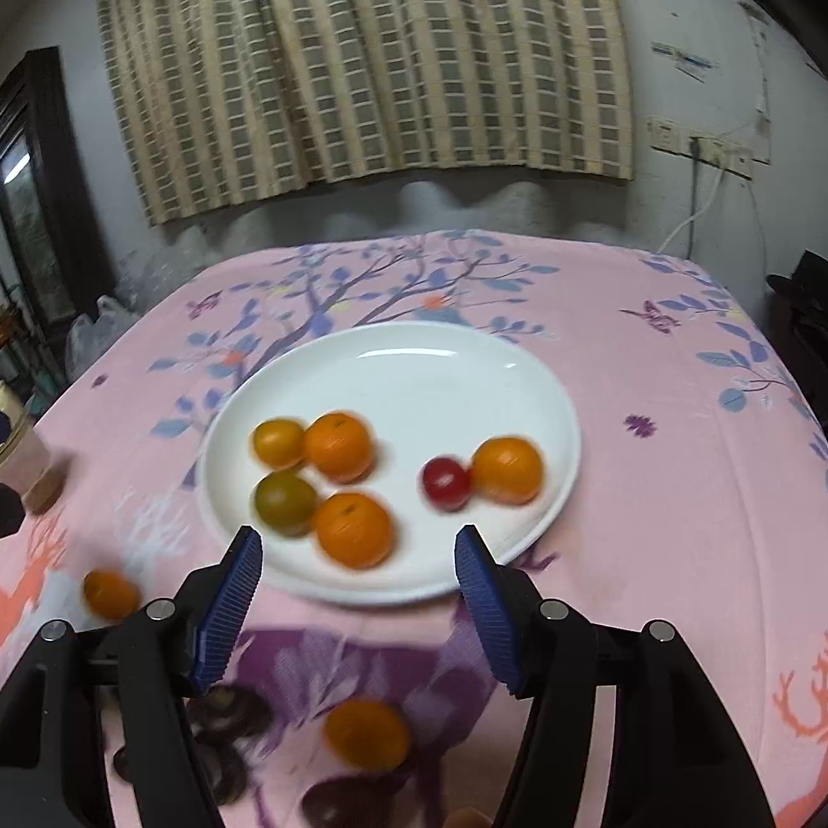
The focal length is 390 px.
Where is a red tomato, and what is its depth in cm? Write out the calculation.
Pixel: (444, 478)
Edges: (446, 456), (446, 511)
Size in the image = 511 − 456 = 55 px
Real size ≈ 3.1 cm
Distance from the camera = focal length × real size ÷ size in the image = 390 × 3.1 ÷ 55 = 22.0 cm
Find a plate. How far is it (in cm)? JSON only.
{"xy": [433, 389], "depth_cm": 30.8}
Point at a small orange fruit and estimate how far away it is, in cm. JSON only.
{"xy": [507, 470], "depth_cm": 19.4}
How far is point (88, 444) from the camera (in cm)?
35.7
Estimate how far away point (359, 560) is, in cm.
19.3
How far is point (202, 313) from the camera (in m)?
0.525
